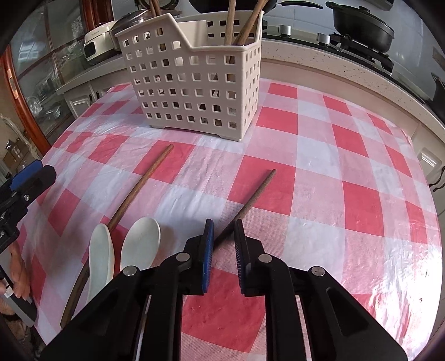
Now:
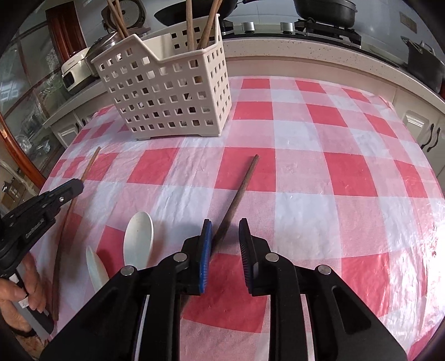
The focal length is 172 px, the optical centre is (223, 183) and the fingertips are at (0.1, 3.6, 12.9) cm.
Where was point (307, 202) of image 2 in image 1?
[319, 231]
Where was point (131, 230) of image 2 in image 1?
[136, 232]
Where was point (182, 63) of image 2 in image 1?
[217, 56]
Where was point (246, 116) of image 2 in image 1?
[270, 124]
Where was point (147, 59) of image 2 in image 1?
[178, 43]
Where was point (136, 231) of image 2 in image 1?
[140, 234]
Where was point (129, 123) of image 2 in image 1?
[145, 108]
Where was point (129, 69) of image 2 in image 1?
[156, 51]
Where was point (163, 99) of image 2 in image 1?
[187, 91]
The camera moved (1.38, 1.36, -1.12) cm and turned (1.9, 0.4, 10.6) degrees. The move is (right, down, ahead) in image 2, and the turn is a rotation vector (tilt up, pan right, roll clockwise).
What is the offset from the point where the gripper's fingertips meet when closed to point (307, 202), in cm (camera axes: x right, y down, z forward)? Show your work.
Match in image 1: (319, 231)
Lens distortion: too large to triangulate
Estimated depth ≈ 13.6 cm
Right of the camera ≈ 7.3 cm
Down from the camera ≈ 1.6 cm
Offset = (right, down, depth) - fingertips = (7.3, 1.6, 13.6) - (0.1, 3.6, 12.9) = (7.2, -2.0, 0.7) cm
Between the fingers? no
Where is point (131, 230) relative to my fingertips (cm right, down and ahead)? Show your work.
Match in image 1: (136, 232)
Lens distortion: large, but it has little effect on this depth
With the camera's turn undone = (136, 232) rotated by (-1.9, -0.4, -10.6) degrees = (145, 254)
Parallax in y = 254 - 230 = 24 px
Pixels from centre = 254 - 183 = 71 px
Depth = (focal length × move down - pixels from centre × move ahead) / parallax = (172 × 1.36 - 71 × (-1.12)) / 24 = (233.92 - (-79.52)) / 24 = 313.44 / 24 = 13.1 cm
Right of the camera ≈ -8.0 cm
Down from the camera ≈ 4.1 cm
Offset = (right, down, depth) - fingertips = (-8.0, 4.1, 13.1) - (0.1, 3.6, 12.9) = (-8.1, 0.5, 0.2) cm
Between the fingers? no
